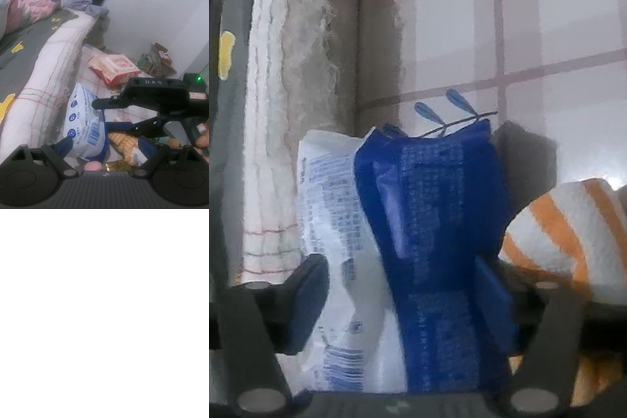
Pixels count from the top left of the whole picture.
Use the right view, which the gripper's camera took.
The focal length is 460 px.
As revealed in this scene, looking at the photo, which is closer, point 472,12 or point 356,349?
point 356,349

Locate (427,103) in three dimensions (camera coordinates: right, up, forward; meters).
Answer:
(0.005, 0.053, 0.231)

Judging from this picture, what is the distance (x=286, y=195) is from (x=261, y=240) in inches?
1.24

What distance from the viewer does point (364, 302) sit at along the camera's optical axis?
0.143 metres

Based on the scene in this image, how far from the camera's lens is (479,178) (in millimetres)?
149

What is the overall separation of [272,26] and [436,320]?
190 mm

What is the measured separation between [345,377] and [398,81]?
16.2 centimetres

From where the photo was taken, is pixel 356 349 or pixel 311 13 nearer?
pixel 356 349

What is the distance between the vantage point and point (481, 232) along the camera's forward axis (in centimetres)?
14.7

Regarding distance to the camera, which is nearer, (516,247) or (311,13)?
(516,247)

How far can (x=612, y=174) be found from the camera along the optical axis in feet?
0.529

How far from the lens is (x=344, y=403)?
6.0 centimetres

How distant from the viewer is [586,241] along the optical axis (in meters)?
0.131

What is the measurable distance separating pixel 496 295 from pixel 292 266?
0.151 metres

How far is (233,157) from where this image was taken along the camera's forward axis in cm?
35.2

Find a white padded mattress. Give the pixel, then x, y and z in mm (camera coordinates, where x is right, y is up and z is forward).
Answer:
(292, 40), at (-68, 90, 232)

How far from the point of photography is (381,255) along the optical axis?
142 millimetres

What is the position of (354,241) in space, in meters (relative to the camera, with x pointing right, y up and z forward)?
(-0.020, -0.010, 0.146)
